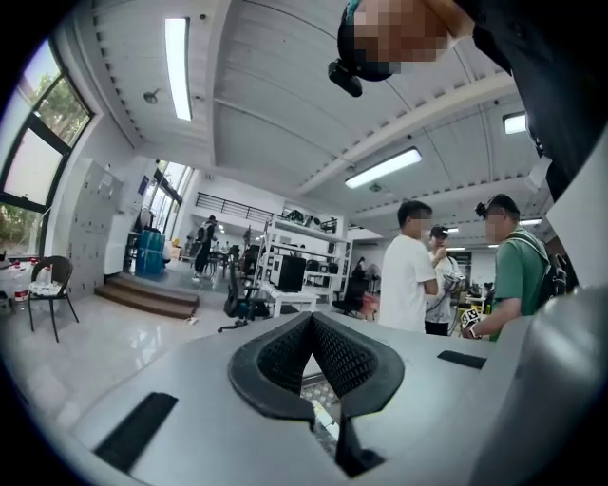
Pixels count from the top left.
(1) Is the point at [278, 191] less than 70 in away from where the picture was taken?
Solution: Nope
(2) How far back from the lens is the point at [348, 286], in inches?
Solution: 121.5
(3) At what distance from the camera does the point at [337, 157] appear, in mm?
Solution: 1920
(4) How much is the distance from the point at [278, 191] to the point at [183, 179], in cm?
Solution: 488.6
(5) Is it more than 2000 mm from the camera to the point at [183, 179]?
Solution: Yep
